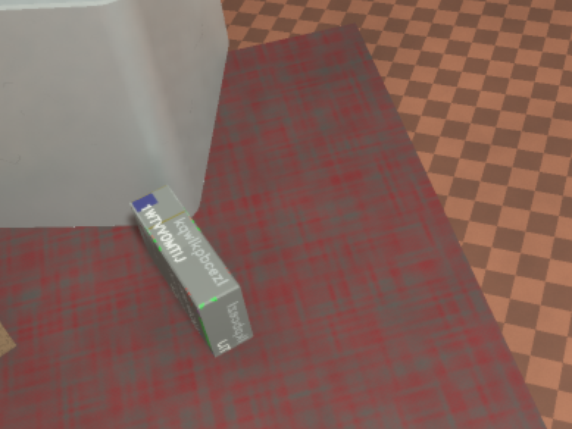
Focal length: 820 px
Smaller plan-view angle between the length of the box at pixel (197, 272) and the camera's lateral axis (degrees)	60
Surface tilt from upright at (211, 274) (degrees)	90
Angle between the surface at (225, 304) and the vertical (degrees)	0
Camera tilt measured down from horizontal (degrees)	48
